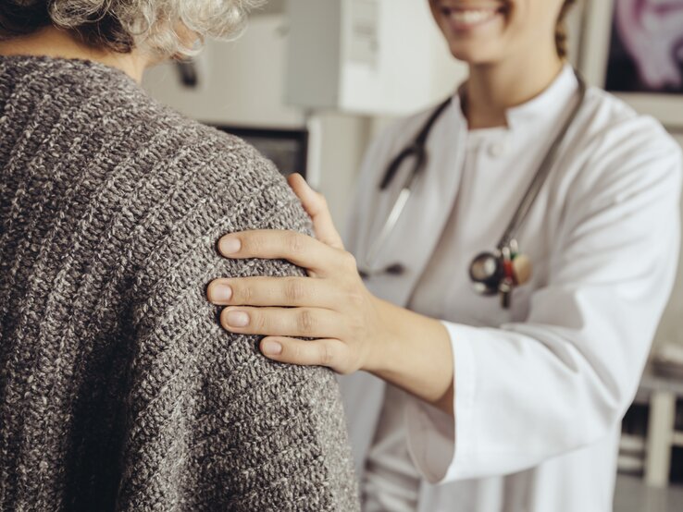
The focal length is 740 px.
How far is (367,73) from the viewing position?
2.22 metres

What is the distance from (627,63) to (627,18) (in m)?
0.16

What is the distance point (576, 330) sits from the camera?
97 cm

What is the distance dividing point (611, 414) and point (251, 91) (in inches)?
86.9

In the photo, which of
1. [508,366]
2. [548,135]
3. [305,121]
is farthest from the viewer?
[305,121]

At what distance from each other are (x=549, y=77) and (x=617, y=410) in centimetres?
58

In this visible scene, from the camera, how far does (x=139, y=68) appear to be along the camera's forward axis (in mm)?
683

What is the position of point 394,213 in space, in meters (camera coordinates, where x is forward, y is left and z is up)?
(1.28, -0.09, 0.07)

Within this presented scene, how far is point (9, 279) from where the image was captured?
0.58m

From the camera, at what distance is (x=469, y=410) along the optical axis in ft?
3.09

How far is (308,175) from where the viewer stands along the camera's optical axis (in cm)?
205

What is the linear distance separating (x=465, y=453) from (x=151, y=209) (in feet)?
1.86

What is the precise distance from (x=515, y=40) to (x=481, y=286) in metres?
0.41

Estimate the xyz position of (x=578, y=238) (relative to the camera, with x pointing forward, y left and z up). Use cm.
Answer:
(104, -33, 2)

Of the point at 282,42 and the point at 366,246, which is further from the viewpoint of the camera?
the point at 282,42

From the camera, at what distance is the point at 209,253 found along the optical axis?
0.58 meters

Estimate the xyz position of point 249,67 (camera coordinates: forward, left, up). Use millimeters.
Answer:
(2885, 357, 730)

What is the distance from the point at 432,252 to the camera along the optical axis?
4.08ft

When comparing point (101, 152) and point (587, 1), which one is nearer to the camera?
point (101, 152)

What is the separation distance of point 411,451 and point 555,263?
34cm

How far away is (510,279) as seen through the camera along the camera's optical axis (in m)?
1.09

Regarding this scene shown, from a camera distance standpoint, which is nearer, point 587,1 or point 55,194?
point 55,194

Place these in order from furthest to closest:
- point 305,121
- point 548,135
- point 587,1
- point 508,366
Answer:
point 587,1 > point 305,121 > point 548,135 > point 508,366
